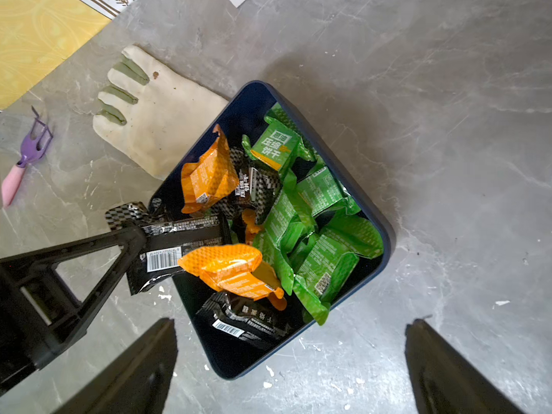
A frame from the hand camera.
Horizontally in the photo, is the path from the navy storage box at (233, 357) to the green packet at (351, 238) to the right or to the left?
right
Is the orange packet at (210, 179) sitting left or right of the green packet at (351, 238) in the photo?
left
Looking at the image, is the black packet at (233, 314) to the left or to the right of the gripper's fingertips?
left
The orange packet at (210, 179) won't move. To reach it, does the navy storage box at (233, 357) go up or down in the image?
up
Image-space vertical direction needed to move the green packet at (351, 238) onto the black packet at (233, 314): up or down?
down
